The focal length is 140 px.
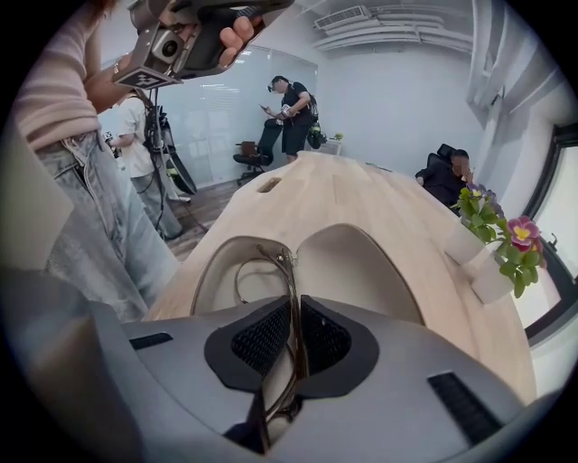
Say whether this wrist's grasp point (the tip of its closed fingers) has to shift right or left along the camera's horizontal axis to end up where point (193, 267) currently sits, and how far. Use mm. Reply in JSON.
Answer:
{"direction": "left", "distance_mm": 118}

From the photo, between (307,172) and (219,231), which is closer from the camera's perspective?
(219,231)

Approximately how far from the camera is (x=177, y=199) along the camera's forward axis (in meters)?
1.57

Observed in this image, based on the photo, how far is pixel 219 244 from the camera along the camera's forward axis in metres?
0.18

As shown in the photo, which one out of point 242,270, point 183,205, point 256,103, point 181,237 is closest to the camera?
point 242,270

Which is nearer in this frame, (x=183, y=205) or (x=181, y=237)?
(x=181, y=237)

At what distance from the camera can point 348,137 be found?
2.33 metres

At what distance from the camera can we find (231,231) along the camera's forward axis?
7.90 inches

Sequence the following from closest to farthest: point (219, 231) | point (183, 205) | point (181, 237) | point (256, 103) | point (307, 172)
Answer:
point (219, 231)
point (307, 172)
point (181, 237)
point (183, 205)
point (256, 103)

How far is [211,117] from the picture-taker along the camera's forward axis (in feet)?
4.89

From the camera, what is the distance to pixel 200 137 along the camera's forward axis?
1544 millimetres

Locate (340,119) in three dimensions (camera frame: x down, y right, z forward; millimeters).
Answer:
(-2220, 986, 2256)

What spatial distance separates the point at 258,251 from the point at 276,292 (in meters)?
0.04

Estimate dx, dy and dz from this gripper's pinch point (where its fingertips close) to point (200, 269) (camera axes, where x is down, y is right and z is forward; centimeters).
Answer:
(-0.2, -10.6, 4.0)

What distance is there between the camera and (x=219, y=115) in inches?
60.93

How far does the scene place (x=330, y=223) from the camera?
22.7 centimetres

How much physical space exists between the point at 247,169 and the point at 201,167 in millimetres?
741

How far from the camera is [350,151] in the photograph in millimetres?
2414

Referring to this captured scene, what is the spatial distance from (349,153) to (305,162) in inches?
98.56

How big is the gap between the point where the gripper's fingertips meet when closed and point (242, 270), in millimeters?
47

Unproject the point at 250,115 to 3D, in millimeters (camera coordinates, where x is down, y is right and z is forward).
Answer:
(-1857, -686, 1799)

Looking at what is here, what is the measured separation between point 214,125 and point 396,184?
7.775 ft

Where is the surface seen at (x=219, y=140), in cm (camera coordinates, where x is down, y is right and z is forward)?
(-136.6, -112.5, 175.1)

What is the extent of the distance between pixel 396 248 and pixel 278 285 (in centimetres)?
19.5

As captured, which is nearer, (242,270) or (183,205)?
(242,270)

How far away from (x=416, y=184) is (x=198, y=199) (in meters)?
2.27
